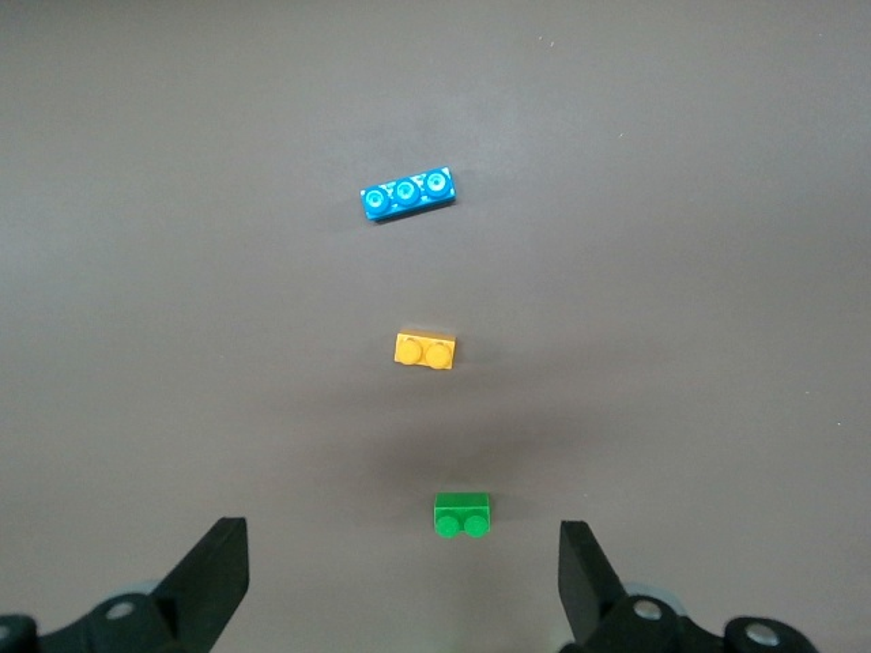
Input: In this gripper-camera shot, is the yellow block seen at column 425, row 350 positioned within 70 centimeters of the fingertips, measured point to point? (Y/N)
Output: Y
Input: What displacement of the yellow block seen at column 425, row 350, in camera-frame left/right, up/down and forward/back, would make it coincide with the blue brick seen at column 407, row 195?
Output: 1.7 centimeters to the left / 15.8 centimeters up / 3.0 centimeters back
